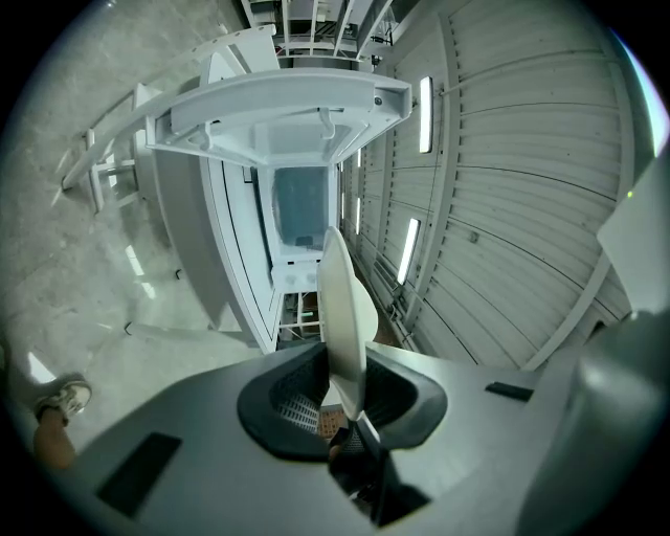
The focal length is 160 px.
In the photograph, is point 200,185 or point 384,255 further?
point 384,255

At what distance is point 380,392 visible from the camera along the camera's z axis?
6.9 centimetres

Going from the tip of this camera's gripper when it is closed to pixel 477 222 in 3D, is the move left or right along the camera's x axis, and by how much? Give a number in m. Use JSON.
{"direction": "right", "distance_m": 1.738}

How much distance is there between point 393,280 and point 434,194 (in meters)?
2.026

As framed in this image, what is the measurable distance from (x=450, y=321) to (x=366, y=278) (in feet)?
9.785

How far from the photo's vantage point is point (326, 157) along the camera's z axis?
333 mm

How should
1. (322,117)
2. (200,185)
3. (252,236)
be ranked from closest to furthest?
(322,117)
(200,185)
(252,236)

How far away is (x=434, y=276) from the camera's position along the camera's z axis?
244.1 cm

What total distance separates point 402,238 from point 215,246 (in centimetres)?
356.7

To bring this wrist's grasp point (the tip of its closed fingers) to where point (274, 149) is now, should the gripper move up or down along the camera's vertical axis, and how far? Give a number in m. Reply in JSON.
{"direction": "up", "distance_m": 0.276}

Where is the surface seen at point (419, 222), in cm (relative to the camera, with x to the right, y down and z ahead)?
(127.0, -65.5, 222.9)

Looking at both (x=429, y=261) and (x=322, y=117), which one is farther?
(x=429, y=261)

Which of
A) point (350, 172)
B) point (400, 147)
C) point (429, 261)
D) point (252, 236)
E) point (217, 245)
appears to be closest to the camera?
point (217, 245)

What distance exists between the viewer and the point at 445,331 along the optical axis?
2.202 metres

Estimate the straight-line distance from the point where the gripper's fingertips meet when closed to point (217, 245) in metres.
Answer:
0.305

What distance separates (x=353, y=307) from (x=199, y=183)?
0.332 m

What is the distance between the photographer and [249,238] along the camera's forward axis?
39.7 centimetres

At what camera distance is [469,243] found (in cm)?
171.0

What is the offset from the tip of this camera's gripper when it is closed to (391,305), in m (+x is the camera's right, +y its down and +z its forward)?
(1.251, 0.876, 3.381)

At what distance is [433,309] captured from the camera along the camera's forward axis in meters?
2.492

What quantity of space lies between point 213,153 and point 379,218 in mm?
4226

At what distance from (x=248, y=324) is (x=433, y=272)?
9.240 feet

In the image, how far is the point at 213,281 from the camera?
1.541 feet

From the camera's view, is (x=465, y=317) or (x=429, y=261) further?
(x=429, y=261)

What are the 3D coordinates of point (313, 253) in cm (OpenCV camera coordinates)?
(-8.1, -3.9, 55.2)

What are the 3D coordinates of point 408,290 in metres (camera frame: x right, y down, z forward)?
(1.561, 0.551, 3.224)

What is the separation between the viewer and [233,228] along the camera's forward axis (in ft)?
1.019
